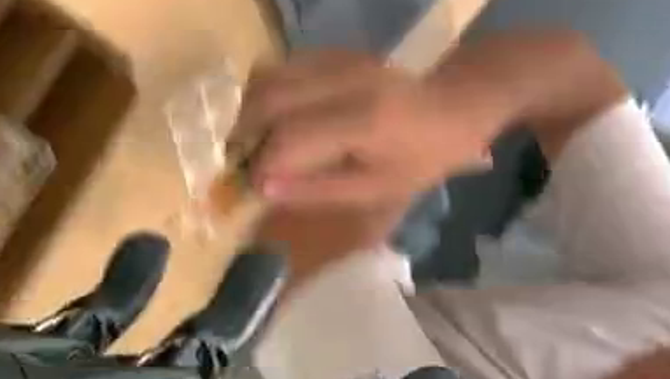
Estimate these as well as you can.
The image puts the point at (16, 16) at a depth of 24.6 cm.
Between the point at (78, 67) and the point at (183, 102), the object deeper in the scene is the point at (183, 102).
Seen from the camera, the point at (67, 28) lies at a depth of 24.4 cm.
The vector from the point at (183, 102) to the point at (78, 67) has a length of 19.5 cm.
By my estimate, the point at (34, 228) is 24.4 cm from the camera.
